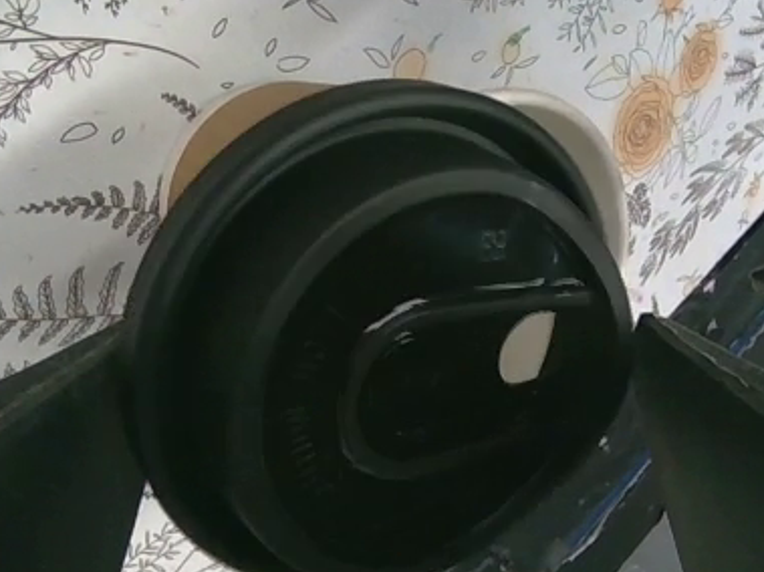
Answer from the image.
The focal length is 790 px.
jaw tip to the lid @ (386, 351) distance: 0.035 metres.
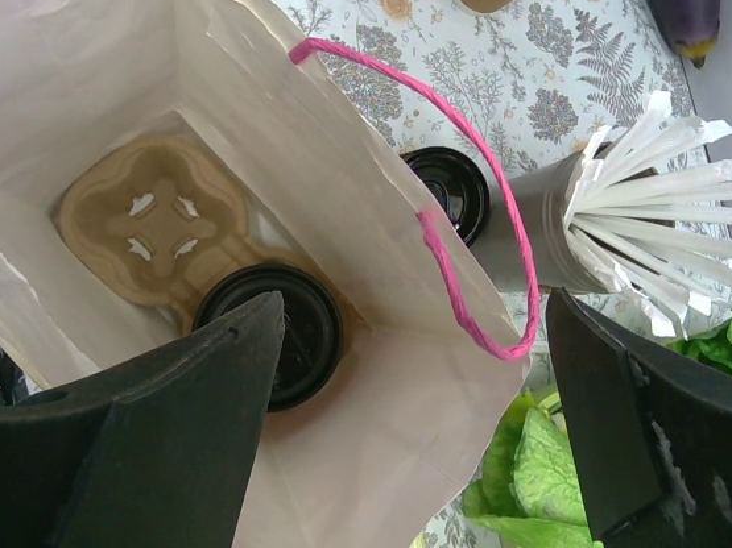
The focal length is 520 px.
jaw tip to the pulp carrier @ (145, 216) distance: 0.318 metres.
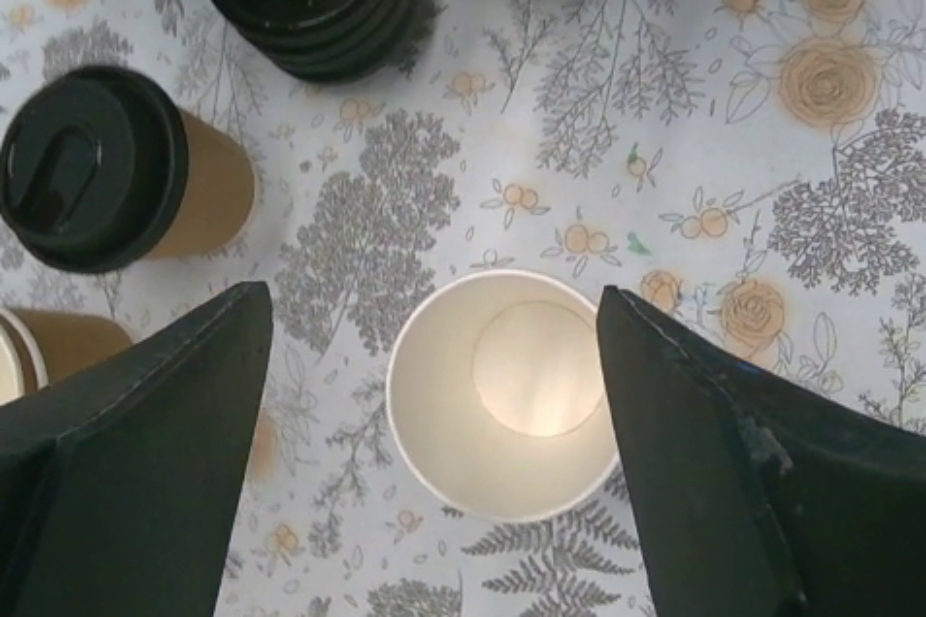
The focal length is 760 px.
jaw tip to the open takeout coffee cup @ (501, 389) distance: 0.218 metres.
